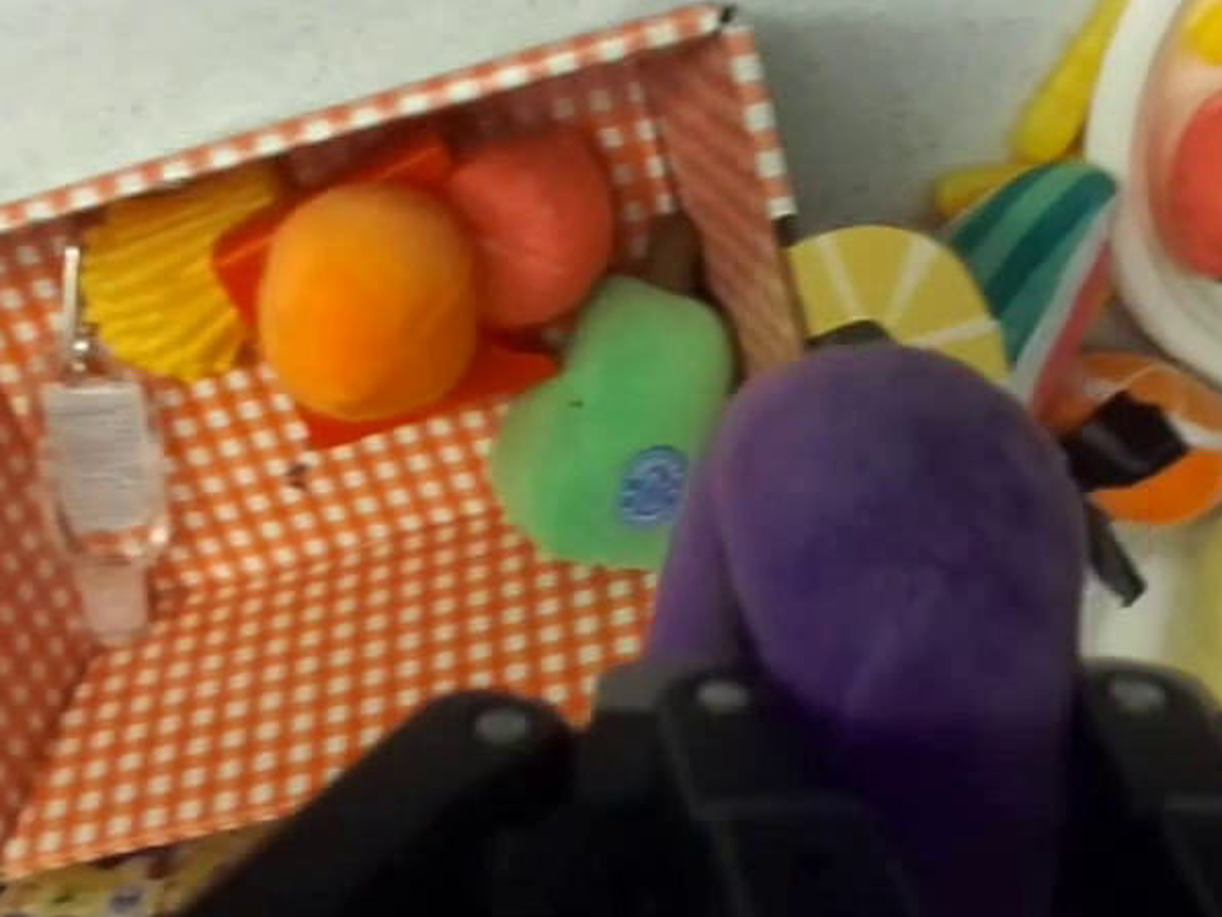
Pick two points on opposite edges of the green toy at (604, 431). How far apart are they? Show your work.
Physical span ≈ 7.8 cm
Endpoints: (555, 558), (661, 287)
Span in pixels = √((661 - 555)² + (558 - 287)²) = 291 px
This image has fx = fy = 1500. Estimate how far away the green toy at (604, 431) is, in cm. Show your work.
Distance = focal length · physical span / span in pixels = 1500 · 7.8 / 291 = 40.2 cm
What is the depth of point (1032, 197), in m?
0.38
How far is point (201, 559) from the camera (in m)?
0.48
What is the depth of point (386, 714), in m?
0.42
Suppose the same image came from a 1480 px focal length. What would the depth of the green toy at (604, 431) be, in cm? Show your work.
Distance = focal length · physical span / span in pixels = 1480 · 7.8 / 291 = 39.7 cm
